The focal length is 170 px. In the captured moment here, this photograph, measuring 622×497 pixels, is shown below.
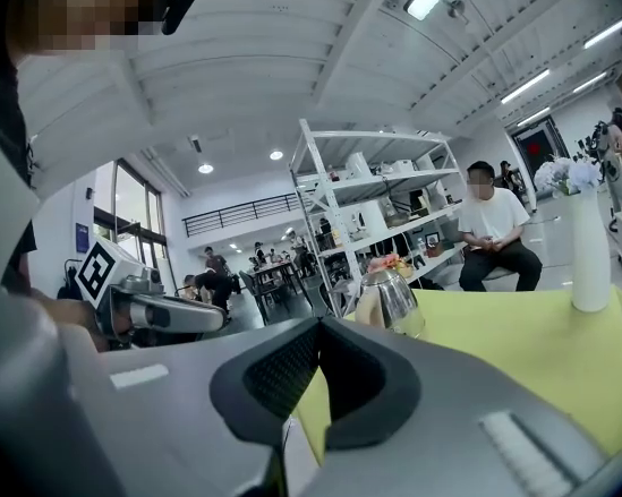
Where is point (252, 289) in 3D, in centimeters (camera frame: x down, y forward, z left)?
(61.5, 250.0, 88.1)

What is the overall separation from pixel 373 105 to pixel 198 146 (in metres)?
4.710

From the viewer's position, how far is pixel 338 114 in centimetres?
191.2

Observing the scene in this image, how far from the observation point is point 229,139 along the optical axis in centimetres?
425.0

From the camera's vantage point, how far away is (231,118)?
1.544m

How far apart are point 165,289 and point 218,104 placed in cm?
533.1

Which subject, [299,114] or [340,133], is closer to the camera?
[340,133]

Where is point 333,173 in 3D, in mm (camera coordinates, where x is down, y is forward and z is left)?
(-615, 1321, -183)

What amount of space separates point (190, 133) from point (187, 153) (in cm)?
390.1

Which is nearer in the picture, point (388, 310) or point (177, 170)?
point (388, 310)

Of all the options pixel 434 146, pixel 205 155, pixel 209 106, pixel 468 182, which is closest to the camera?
pixel 468 182

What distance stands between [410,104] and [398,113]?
1.099 feet

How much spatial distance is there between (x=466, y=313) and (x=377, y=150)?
1.747 meters

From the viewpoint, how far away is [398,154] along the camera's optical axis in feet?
5.884

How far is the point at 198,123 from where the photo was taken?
1.448 meters

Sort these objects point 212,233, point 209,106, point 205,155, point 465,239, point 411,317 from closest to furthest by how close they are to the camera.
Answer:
point 411,317 < point 465,239 < point 209,106 < point 205,155 < point 212,233

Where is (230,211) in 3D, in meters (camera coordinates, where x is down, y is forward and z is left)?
(-1.429, 6.343, 3.171)

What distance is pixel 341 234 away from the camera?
1060 mm

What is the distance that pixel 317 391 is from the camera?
0.331 metres

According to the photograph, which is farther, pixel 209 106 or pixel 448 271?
pixel 448 271

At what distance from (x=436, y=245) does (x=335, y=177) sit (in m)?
1.142

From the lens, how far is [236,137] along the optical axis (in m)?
4.260

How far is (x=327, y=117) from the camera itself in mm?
1896
